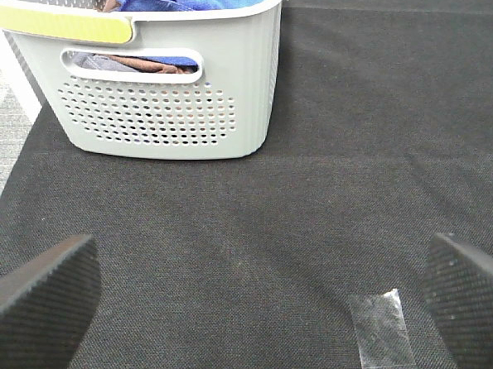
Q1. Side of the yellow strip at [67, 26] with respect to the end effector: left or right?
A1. left

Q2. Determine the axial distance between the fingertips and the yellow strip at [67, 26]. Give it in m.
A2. 0.236

